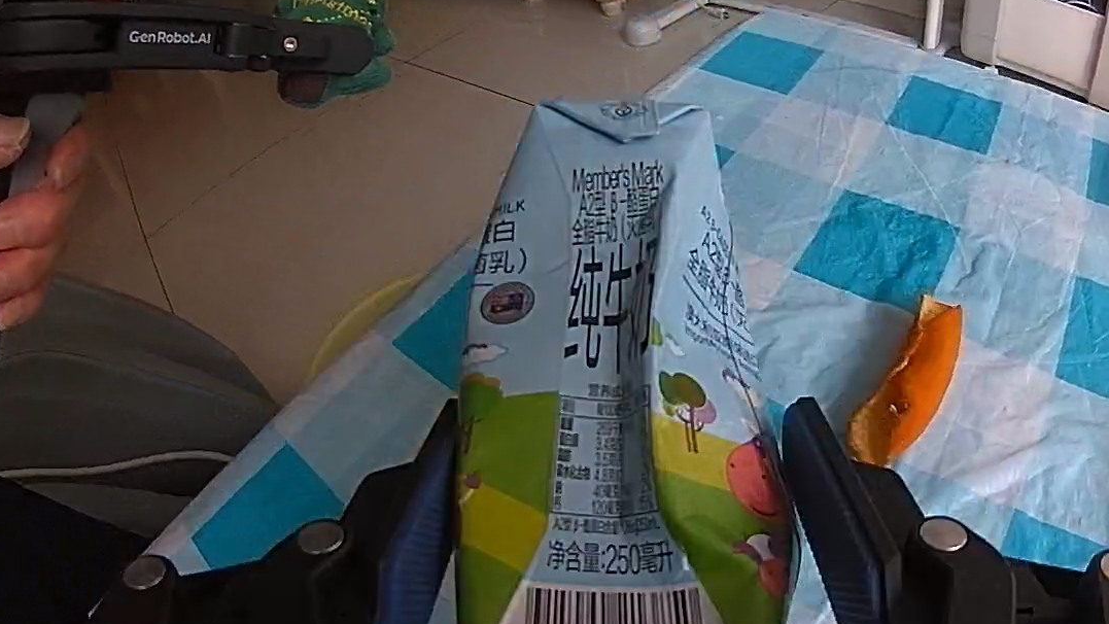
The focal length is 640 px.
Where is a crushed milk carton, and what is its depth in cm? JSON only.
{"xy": [628, 558], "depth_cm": 8.6}
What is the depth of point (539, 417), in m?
0.10
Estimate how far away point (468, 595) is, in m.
0.08
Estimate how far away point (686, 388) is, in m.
0.10
